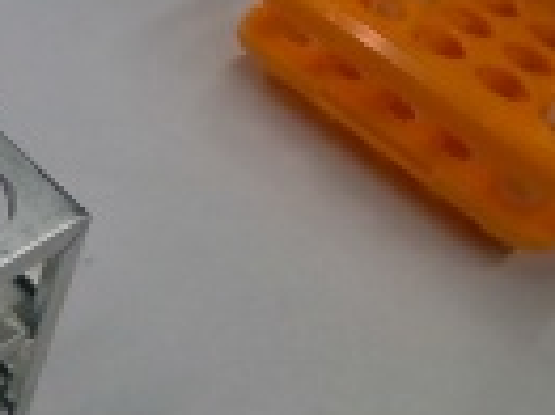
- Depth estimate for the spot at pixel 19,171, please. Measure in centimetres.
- The depth is 16.6 centimetres.
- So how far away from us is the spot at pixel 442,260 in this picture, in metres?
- The depth is 0.307 metres.
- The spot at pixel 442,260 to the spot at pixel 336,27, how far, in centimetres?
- They're about 8.0 centimetres apart.
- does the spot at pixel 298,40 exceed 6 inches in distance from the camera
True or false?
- True
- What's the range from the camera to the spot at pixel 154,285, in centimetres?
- The camera is 25.8 centimetres from the spot at pixel 154,285.
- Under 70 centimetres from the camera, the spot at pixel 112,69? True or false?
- True
